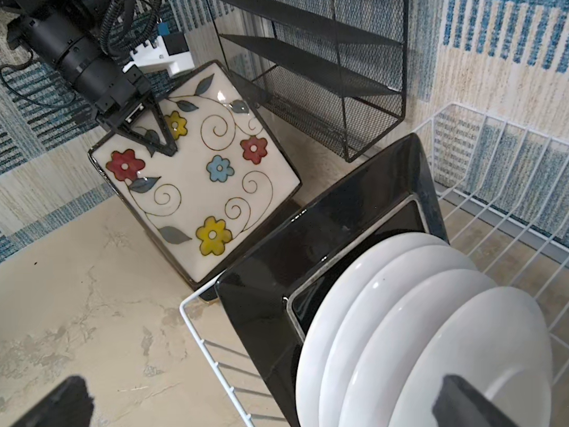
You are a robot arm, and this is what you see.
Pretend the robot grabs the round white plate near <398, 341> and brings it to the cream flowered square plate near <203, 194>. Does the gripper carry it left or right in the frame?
Left
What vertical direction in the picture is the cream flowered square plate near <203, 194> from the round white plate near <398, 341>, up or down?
Up
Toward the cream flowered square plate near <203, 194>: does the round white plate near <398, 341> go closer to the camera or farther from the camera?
Farther
